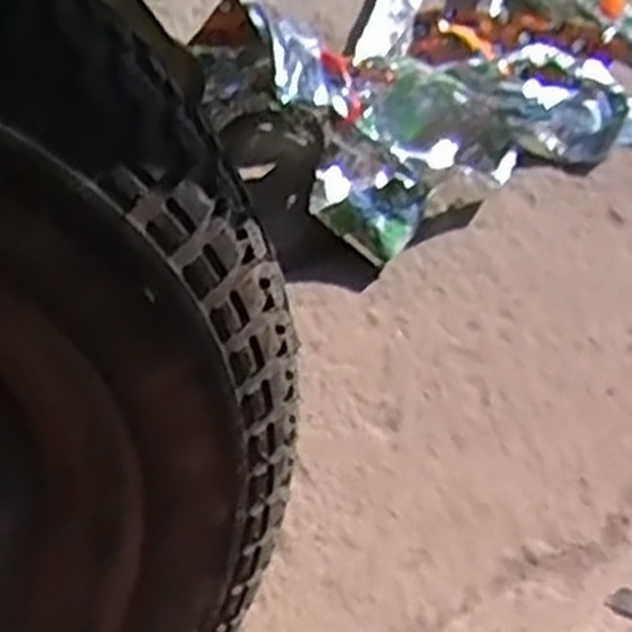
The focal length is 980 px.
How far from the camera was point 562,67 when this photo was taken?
103.1 cm

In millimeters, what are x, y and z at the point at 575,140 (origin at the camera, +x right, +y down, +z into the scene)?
(280, -189, 1047)

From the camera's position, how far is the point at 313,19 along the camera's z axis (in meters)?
1.103

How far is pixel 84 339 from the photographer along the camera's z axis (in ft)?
0.918

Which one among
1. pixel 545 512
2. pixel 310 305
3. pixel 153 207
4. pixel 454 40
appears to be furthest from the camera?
pixel 454 40

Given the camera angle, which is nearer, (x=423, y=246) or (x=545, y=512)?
(x=545, y=512)

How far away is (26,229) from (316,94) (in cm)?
71.4

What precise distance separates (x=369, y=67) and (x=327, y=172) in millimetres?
119

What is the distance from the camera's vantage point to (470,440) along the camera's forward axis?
0.837 meters

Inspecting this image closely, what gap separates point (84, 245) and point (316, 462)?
23.89 inches

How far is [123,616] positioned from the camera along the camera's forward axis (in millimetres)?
365

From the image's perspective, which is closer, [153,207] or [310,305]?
[153,207]

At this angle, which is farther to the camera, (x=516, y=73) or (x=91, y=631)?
(x=516, y=73)

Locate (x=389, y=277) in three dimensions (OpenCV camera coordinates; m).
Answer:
(0.070, -0.037, 0.923)

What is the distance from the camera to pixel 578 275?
0.947m

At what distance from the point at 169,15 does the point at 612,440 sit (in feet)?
2.229

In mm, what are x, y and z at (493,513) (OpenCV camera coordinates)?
(146, 163, 809)

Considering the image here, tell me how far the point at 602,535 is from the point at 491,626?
125mm

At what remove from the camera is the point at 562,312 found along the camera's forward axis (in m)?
0.924

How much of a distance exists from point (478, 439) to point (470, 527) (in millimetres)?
78

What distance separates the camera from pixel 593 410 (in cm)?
86.2

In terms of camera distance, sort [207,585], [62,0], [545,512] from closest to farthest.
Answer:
[62,0], [207,585], [545,512]

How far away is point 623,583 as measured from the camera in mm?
777
